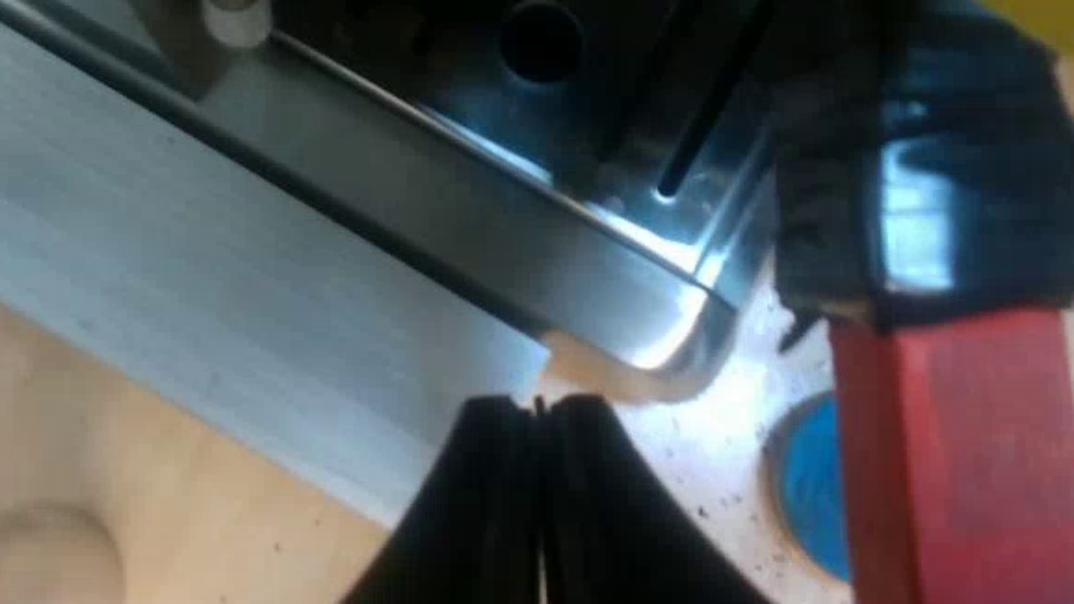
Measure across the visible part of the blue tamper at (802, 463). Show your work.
Actual size ≈ 3.8 cm
Opposite edges: (798, 404), (809, 558)
Apparent size = √((809 - 798)² + (558 - 404)²) = 154 px
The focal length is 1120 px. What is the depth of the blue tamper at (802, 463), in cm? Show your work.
Distance = focal length × actual size / apparent size = 1120 × 3.8 / 154 = 27.6 cm
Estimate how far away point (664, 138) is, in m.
0.249
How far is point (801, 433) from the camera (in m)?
0.288
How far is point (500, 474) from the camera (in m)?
0.097
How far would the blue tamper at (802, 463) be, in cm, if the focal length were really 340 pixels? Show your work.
Distance = focal length × actual size / apparent size = 340 × 3.8 / 154 = 8.4 cm
